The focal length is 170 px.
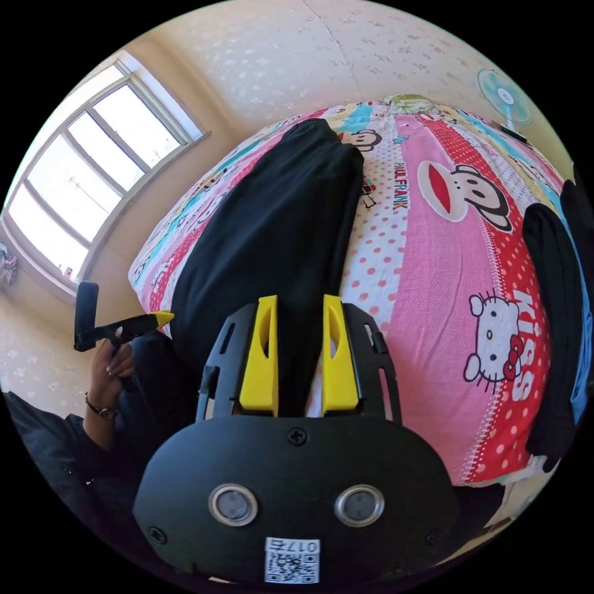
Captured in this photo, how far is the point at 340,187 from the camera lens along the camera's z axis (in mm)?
211

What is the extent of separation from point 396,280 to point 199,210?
2.178 feet

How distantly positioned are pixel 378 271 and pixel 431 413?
13.3cm

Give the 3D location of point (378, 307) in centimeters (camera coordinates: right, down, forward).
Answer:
(7.3, 0.5, 14.2)

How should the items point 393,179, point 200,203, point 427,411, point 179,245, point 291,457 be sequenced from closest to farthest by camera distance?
point 291,457, point 427,411, point 393,179, point 179,245, point 200,203

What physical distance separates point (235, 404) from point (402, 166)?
0.408 m

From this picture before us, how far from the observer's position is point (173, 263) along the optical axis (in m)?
0.357

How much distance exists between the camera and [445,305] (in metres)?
0.115

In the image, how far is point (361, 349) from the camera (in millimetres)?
80

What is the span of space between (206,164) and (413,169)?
171.9 cm

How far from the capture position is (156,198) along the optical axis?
98.1 centimetres

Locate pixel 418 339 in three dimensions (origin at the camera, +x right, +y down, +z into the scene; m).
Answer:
(0.097, 0.030, 0.115)

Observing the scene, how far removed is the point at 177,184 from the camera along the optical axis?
106.2 cm

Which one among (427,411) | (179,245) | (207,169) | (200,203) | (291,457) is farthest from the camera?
(207,169)

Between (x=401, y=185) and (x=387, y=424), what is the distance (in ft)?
1.027

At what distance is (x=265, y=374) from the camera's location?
70 millimetres

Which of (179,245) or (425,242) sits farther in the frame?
(179,245)

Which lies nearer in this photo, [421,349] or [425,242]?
[421,349]

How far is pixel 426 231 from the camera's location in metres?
0.155

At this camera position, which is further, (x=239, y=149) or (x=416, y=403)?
(x=239, y=149)

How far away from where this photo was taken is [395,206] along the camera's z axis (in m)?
0.195

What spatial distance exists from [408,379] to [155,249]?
0.853 m

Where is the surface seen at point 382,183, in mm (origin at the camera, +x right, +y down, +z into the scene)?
(146, -196, 228)
